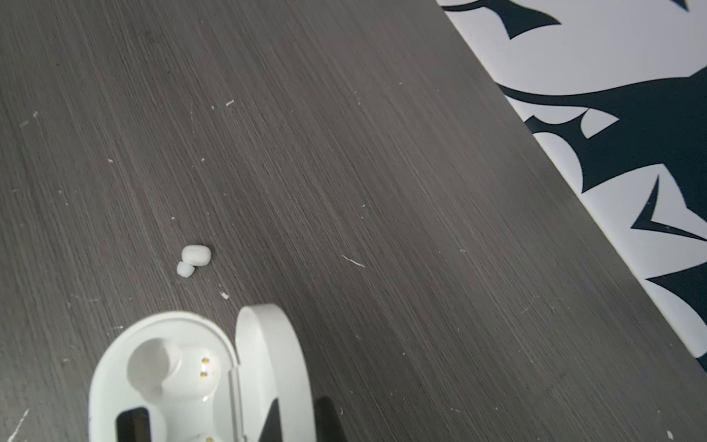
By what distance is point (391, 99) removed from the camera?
0.412 meters

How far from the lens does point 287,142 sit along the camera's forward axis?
32.5 centimetres

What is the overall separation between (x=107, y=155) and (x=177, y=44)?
5.43 inches

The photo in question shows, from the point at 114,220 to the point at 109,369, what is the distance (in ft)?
0.614

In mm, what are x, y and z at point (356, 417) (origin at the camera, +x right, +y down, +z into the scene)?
(1, 141, 255)

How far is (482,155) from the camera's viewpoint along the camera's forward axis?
1.437 ft

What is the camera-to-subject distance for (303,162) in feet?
1.066

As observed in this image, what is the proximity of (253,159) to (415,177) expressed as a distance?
0.582 feet

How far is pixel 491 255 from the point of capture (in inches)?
14.94

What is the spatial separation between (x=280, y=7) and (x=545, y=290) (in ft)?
1.408

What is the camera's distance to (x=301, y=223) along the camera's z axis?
29.8 centimetres

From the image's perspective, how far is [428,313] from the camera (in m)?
0.318

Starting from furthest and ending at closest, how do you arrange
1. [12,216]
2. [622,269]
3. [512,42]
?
[512,42] > [622,269] > [12,216]

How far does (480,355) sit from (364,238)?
147 mm

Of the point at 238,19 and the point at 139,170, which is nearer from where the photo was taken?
the point at 139,170

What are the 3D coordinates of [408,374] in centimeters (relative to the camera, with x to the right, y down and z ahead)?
(4.4, 12.1, 28.7)

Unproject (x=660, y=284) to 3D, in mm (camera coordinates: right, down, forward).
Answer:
(382, 76, 485)

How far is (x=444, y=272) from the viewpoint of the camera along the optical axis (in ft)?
1.131

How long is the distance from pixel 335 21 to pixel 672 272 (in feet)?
1.671

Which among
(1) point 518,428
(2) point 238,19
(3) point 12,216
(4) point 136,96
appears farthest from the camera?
(2) point 238,19

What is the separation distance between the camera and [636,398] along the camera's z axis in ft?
1.261

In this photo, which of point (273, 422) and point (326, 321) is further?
point (326, 321)
